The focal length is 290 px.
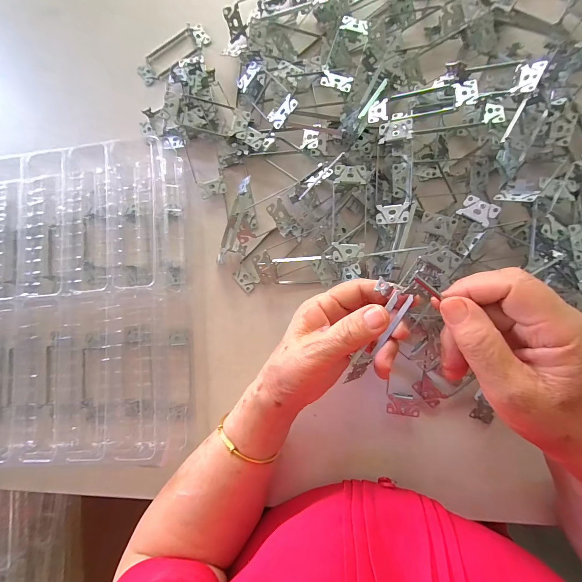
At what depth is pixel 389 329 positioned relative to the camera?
246 millimetres

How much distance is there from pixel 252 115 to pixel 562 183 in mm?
338

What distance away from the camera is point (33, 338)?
1.139 feet

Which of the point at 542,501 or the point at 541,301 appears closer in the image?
the point at 541,301

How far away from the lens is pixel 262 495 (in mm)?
300

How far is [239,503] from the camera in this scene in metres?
0.28

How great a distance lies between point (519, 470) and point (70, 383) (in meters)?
0.51

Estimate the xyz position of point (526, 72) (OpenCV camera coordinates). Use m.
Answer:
(0.234, -0.218, 0.291)

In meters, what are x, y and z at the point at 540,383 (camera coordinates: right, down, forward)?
(0.147, 0.054, 0.172)

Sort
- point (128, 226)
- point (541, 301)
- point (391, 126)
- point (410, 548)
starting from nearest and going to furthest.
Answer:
1. point (541, 301)
2. point (410, 548)
3. point (391, 126)
4. point (128, 226)

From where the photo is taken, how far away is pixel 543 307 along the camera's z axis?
16.8 cm

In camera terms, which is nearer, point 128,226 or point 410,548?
point 410,548

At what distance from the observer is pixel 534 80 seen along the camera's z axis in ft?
0.93

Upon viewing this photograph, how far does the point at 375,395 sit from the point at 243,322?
0.564ft

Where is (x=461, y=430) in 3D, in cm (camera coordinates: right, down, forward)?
(17.8, 14.6, 30.5)

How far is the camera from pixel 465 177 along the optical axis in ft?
1.06

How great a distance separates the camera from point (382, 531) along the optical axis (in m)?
0.22

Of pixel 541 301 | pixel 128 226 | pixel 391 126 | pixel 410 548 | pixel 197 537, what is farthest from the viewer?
pixel 128 226

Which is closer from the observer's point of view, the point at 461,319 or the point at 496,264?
the point at 461,319

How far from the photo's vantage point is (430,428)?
0.31 m

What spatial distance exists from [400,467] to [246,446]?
0.551 feet

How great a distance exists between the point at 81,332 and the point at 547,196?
0.54 meters

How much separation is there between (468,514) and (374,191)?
1.146 feet
